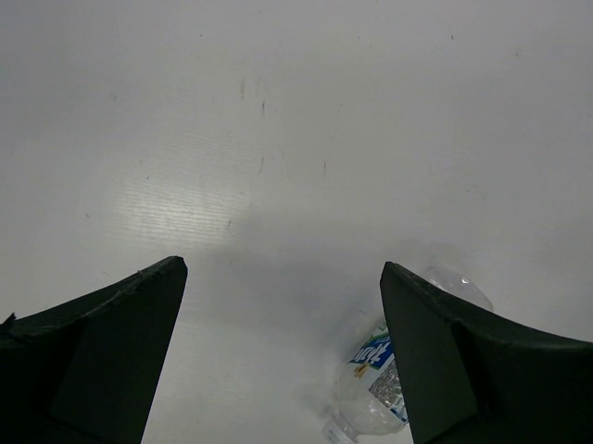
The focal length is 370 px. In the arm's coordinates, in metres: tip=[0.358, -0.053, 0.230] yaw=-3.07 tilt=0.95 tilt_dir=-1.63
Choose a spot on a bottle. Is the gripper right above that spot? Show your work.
Bottle: pixel (372, 406)
Where the gripper would land: (253, 255)
Gap right in the image ≈ 0.099 m
Gap up in the image ≈ -0.129 m
Image right, in the arm's axes = (cos(yaw), sin(yaw)) = (cos(-3.07), sin(-3.07)) = (-0.997, -0.072)
Image up, in the arm's axes = (-sin(yaw), cos(yaw)) = (0.072, -0.997)
Move = gap right * image right + gap up * image up = 0.099 * (-0.997, -0.072) + (-0.129) * (0.072, -0.997) = (-0.108, 0.121) m
New position = tip + move = (0.358, -0.053) + (-0.108, 0.121) = (0.250, 0.068) m
Distance to move = sqrt((-0.108)^2 + 0.121^2) = 0.162 m
Lined up (within 0.02 m)? 0.162 >= 0.02, so no
